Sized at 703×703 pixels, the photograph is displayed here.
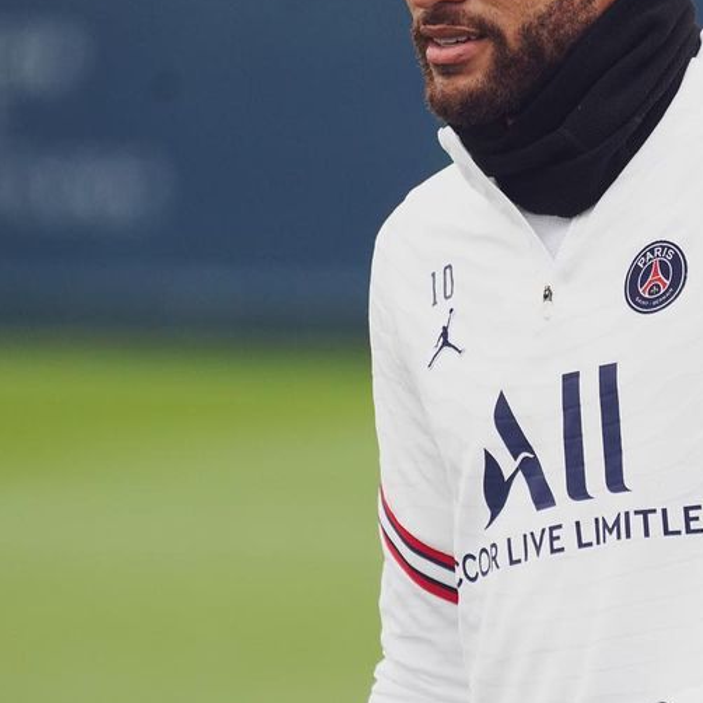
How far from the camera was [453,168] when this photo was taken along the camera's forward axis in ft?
22.1

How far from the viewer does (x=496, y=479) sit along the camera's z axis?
20.9 feet

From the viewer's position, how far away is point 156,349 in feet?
138

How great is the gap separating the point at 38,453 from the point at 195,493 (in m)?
2.94

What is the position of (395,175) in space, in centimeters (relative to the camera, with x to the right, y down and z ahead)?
(31, -123, 4151)

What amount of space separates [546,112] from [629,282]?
0.74ft

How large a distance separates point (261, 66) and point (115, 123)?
3.85 feet

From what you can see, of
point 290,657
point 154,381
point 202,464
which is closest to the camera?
point 290,657

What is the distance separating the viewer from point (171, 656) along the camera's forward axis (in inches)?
852

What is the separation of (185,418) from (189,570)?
32.7ft

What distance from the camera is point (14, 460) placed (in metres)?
31.5

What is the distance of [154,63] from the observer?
138 feet

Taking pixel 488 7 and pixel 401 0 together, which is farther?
pixel 401 0

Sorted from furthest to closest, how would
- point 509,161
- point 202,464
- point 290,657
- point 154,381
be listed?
point 154,381
point 202,464
point 290,657
point 509,161

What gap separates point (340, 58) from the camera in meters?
41.7

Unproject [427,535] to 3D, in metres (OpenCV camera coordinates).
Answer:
(0.09, 0.21, 6.81)

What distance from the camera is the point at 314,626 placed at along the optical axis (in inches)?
899

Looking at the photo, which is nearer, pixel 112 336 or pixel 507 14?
pixel 507 14

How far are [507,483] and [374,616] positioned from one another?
1673cm

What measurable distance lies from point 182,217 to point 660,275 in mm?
35838

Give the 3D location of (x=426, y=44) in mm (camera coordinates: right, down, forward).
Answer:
(82, -335, 6435)

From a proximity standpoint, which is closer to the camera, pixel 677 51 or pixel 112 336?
pixel 677 51

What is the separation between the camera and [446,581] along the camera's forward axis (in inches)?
268
